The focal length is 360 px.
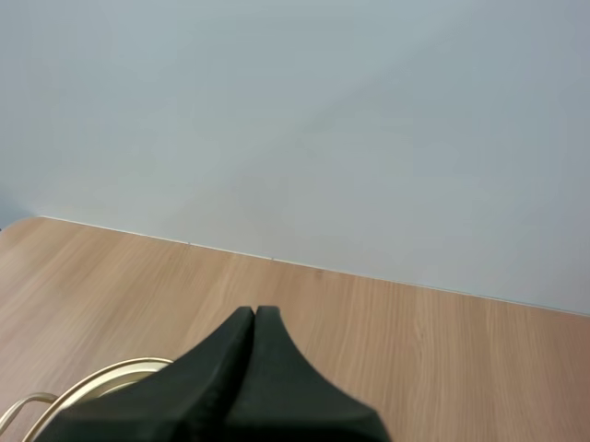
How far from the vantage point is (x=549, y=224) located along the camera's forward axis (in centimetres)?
36.0

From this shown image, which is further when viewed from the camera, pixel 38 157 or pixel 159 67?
pixel 38 157

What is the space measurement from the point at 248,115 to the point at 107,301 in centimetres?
32.4

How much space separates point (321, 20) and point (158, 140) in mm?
245

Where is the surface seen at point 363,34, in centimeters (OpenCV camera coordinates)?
(5.5, -15.8, 29.4)

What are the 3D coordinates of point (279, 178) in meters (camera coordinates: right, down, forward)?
(-0.021, -0.055, 0.421)

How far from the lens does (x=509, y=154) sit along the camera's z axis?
0.325m

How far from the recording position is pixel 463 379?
37.9cm

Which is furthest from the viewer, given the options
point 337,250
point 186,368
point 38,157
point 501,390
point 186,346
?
point 38,157

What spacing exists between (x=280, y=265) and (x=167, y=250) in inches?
7.23

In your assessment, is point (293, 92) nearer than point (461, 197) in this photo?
Yes

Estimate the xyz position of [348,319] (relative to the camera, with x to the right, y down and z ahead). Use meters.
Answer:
(0.063, 0.118, 0.444)

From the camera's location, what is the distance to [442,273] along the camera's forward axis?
0.448m

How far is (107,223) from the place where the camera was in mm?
588

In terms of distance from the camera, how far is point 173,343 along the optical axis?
434mm

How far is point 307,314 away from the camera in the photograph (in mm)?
454

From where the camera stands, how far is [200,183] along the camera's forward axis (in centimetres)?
46.4

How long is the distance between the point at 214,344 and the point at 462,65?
11.81 inches

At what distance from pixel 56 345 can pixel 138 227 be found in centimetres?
20.2

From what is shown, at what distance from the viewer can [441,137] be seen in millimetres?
334

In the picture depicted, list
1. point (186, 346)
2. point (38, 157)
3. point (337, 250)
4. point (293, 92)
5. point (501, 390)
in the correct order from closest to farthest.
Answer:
point (293, 92) → point (501, 390) → point (186, 346) → point (337, 250) → point (38, 157)

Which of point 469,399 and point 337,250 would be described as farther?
point 337,250

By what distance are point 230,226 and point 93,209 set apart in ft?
0.810
